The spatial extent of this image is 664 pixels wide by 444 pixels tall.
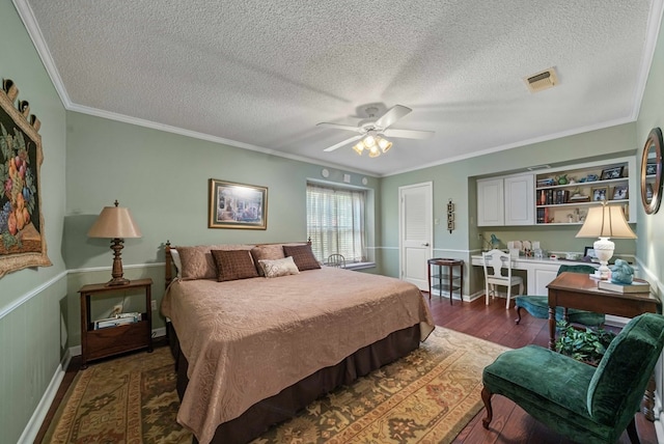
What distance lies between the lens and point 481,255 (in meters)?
4.63

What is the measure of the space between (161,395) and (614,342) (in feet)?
9.20

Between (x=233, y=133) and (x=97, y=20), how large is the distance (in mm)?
1833

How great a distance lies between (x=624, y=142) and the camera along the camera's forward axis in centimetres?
309

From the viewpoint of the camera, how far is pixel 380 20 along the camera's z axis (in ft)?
5.32

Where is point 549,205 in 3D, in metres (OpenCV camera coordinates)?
(3.36, -0.25, 4.05)

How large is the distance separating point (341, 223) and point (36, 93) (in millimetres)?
4376

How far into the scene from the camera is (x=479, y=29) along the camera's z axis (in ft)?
5.52

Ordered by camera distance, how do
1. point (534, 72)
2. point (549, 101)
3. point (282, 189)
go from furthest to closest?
point (282, 189), point (549, 101), point (534, 72)

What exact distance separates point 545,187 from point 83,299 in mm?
6026

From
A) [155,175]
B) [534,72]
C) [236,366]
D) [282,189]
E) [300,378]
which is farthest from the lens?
[282,189]

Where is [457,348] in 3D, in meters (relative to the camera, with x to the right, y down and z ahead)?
(1.31, 1.32, 2.75)

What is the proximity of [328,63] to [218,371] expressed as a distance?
2.20m

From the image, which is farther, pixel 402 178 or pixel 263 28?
pixel 402 178

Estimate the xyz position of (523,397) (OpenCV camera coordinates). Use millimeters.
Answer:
(1068, 981, 1463)

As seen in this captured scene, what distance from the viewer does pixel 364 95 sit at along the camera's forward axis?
2484mm

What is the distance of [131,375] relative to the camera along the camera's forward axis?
2.26 meters

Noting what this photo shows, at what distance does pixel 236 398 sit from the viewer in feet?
4.74

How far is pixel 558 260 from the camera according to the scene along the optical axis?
3.84 metres

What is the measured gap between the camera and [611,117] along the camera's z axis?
303cm

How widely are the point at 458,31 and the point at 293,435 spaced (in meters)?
2.74

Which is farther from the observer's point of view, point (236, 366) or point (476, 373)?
point (476, 373)

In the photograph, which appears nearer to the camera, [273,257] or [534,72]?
[534,72]
